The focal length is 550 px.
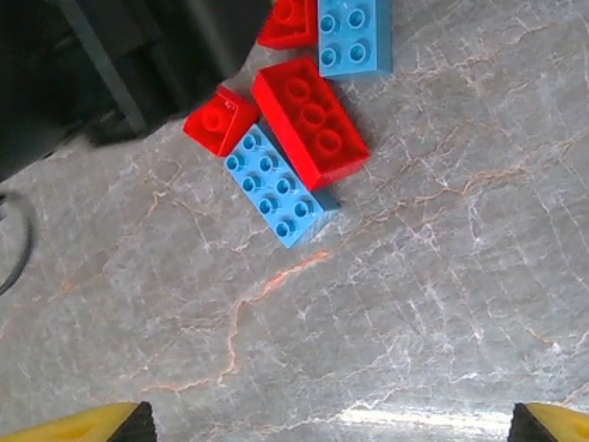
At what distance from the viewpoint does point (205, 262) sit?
355 mm

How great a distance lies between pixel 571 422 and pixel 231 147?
0.256 m

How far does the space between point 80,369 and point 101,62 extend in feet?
1.121

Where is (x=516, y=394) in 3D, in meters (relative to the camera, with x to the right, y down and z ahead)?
(0.106, 0.083, 0.254)

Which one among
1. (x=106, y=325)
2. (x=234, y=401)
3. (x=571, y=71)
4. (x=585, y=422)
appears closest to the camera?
(x=585, y=422)

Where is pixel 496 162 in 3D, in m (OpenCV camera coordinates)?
(0.094, -0.027, 0.250)

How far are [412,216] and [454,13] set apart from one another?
99 mm

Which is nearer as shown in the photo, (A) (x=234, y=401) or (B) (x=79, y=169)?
(A) (x=234, y=401)

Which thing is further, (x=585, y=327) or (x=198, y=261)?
(x=198, y=261)

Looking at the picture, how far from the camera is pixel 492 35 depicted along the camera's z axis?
24.6cm

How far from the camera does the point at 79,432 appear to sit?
0.262ft

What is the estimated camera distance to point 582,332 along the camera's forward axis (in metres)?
0.236

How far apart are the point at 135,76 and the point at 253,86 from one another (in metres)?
0.130

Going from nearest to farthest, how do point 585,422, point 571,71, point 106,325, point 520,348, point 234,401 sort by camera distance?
point 585,422 → point 571,71 → point 520,348 → point 234,401 → point 106,325

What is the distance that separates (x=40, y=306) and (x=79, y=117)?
13.06 inches

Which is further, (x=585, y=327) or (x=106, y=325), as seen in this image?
(x=106, y=325)

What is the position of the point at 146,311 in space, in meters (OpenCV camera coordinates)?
(-0.102, 0.063, 0.389)

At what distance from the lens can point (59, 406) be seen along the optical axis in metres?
0.455

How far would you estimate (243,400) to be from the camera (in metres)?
0.348

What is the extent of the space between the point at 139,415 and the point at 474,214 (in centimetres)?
20.5

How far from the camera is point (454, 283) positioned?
0.266 metres

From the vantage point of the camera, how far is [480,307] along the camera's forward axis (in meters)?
0.260

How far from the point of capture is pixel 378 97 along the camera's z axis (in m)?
0.280
